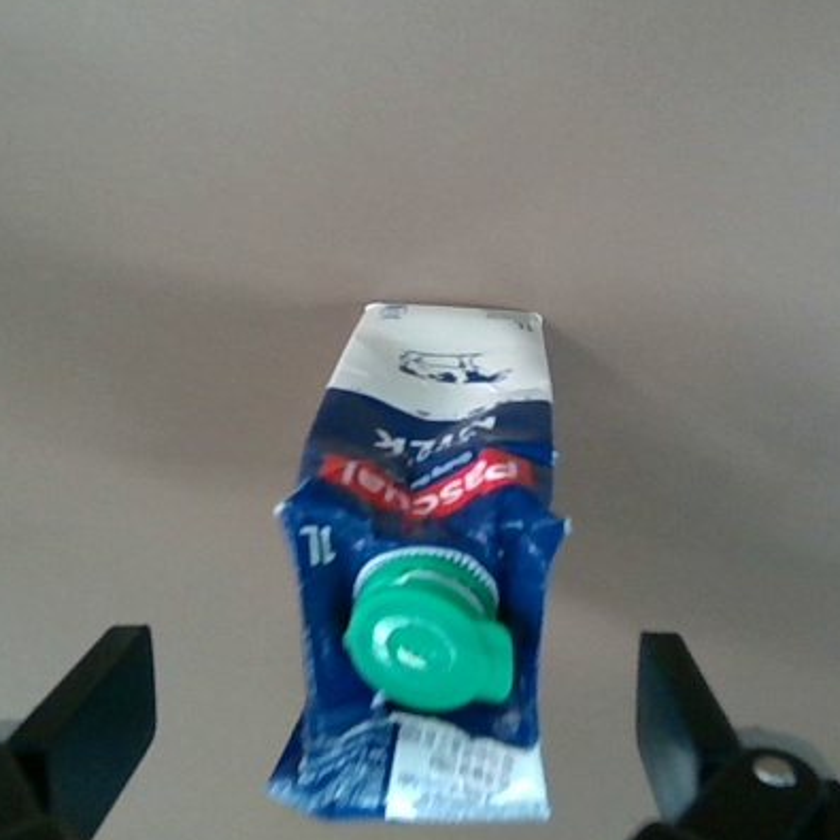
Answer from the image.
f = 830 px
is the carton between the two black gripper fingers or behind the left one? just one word between
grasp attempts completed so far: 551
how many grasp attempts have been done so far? 551 grasp attempts have been completed so far.
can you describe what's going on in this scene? a blue and white pascual milk carton with a green cap is seen from above against a plain beige-grey surface. the black fingers of a gripper show at the lower left and right edges, open on either side of it. nothing else is around, just some soft shadows.
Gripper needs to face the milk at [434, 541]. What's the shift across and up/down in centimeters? Right by 0.6 centimeters, up by 1.8 centimeters.
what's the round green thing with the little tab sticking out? it's the plastic screw cap of a carton.
